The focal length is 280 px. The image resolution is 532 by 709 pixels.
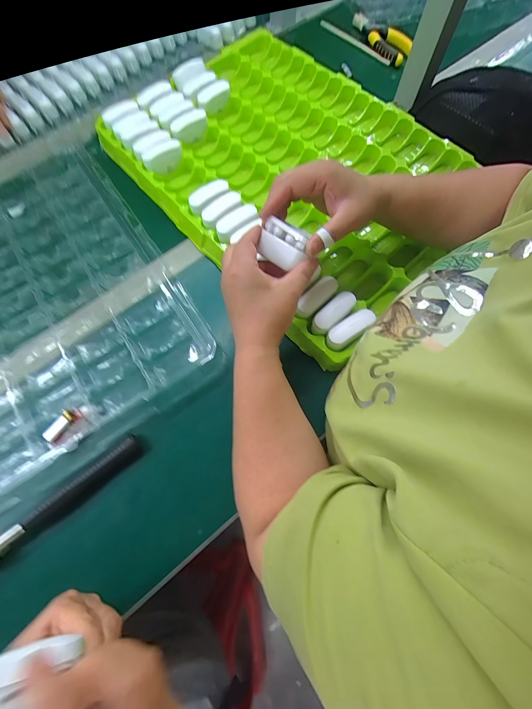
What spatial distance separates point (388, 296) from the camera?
39.3 centimetres

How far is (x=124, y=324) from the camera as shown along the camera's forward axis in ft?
1.23

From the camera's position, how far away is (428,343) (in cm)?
23.7

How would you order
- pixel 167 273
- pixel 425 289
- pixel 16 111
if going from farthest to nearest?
pixel 16 111
pixel 167 273
pixel 425 289

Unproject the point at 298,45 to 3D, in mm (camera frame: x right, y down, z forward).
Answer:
(55, -530, 487)

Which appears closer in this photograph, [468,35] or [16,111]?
[16,111]

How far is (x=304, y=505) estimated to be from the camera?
209 millimetres

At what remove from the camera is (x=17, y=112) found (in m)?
0.48

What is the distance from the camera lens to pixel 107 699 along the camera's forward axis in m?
0.13

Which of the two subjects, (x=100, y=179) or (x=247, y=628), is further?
(x=247, y=628)

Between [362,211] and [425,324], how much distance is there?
0.14 metres

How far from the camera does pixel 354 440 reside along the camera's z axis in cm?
20.2

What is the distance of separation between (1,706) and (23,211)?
1.859ft

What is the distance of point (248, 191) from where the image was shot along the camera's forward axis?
17.52 inches

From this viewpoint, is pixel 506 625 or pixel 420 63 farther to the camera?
pixel 420 63

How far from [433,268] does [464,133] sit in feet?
1.05

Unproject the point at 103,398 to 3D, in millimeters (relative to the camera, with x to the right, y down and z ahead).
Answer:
(-200, 55, 351)

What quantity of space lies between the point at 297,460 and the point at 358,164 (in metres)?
0.47

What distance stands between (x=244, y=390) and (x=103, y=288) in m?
0.26

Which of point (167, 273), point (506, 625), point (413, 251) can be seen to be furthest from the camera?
point (413, 251)

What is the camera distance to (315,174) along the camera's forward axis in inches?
11.60

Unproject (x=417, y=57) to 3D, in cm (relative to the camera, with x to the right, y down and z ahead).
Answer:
(23.0, -45.1, 43.2)

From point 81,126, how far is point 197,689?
834mm
